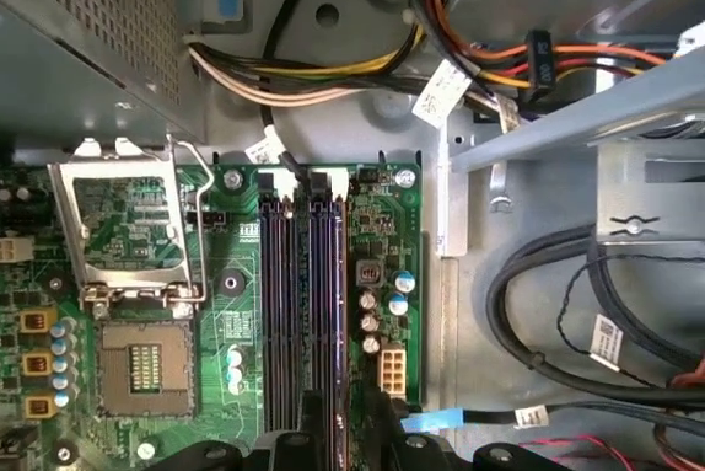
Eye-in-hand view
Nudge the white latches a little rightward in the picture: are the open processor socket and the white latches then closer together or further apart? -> Further apart
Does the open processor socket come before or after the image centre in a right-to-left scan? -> After
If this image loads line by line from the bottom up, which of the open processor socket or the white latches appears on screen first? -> The open processor socket
